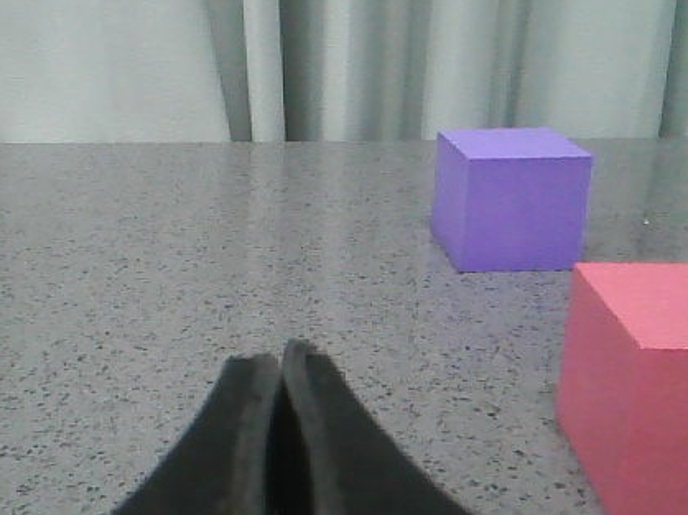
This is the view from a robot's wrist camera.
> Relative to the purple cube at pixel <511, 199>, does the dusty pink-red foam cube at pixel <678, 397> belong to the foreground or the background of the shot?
the foreground
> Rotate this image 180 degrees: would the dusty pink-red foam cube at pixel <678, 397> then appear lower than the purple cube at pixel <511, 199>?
no
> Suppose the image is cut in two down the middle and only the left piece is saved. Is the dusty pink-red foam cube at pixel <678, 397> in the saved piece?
no
